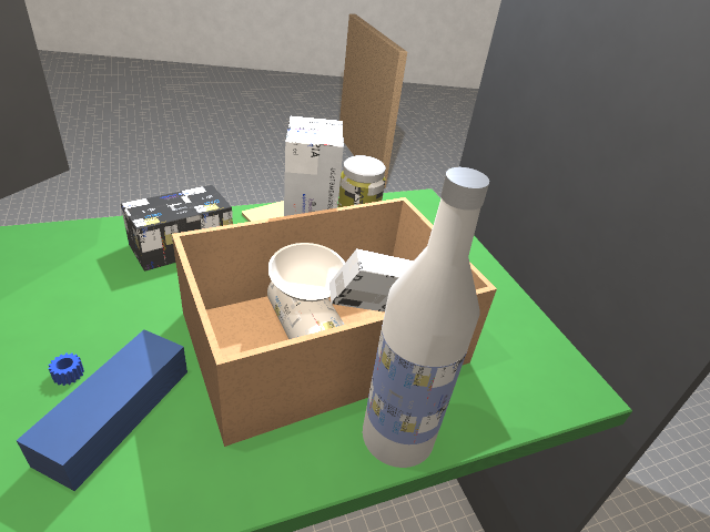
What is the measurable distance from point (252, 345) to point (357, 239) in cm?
19.7

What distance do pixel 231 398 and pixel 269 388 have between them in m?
0.035

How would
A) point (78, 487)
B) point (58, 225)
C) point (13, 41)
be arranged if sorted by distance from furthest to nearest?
point (58, 225), point (13, 41), point (78, 487)

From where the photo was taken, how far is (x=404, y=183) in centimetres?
224.9

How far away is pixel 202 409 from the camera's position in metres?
0.525

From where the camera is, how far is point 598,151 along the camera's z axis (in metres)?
0.648

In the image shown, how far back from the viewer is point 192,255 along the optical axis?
57.8 centimetres

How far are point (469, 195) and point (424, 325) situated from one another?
107 mm

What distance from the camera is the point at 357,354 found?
0.500 metres

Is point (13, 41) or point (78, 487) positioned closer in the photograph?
point (78, 487)

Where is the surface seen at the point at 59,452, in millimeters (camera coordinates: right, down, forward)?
(-248, 157, 430)

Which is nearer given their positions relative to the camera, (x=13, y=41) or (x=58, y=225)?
(x=13, y=41)

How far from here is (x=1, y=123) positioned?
1.706 ft

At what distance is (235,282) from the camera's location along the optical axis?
24.77 inches

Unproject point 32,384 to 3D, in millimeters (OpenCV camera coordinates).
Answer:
(-333, 122, 529)

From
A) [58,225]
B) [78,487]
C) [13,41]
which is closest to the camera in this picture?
[78,487]

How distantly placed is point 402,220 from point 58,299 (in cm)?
44.5

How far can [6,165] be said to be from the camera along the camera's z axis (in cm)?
54.0

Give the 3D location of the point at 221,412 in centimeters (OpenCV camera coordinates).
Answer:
(-12.1, 13.4, 46.1)

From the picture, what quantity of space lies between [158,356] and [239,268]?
0.145 meters

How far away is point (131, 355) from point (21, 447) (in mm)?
118

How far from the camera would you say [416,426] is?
0.453m
